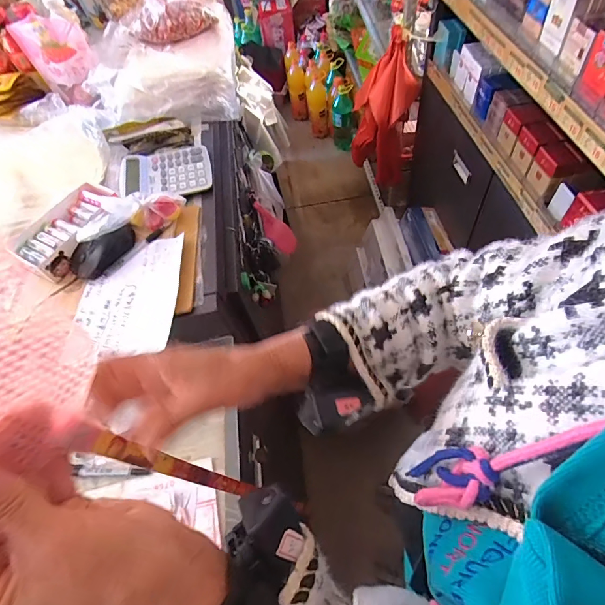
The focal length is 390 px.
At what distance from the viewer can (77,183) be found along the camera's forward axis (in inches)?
27.68

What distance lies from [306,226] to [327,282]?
34.2cm

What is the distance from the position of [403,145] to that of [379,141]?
22.6 centimetres

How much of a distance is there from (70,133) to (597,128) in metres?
0.890

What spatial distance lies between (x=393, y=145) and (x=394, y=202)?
256 mm

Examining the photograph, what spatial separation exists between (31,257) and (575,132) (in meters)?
0.859

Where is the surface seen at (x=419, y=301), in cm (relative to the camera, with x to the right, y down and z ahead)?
(10.8, -0.2, 35.0)

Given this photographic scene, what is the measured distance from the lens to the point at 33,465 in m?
0.214

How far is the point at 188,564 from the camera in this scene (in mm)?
212

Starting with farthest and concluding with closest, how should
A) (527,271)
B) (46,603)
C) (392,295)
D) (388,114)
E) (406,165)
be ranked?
(406,165) > (388,114) > (392,295) > (527,271) > (46,603)

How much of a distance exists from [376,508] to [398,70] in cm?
125.2

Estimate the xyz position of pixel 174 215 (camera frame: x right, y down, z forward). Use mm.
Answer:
(-211, -148, 654)

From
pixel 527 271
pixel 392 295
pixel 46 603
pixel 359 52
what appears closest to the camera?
pixel 46 603

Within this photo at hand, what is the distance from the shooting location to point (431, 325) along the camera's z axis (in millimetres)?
347

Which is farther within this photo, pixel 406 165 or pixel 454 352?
pixel 406 165

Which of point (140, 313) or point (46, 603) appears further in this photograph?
point (140, 313)

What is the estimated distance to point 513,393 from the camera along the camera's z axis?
23.1 centimetres

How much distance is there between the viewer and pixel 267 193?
1112 millimetres

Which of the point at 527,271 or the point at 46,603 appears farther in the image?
the point at 527,271

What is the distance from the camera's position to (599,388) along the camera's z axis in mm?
186

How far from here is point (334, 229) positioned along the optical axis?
175.4 centimetres

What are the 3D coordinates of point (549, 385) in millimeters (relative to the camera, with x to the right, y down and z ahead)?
(137, 45, 210)

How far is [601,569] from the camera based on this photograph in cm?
14.8
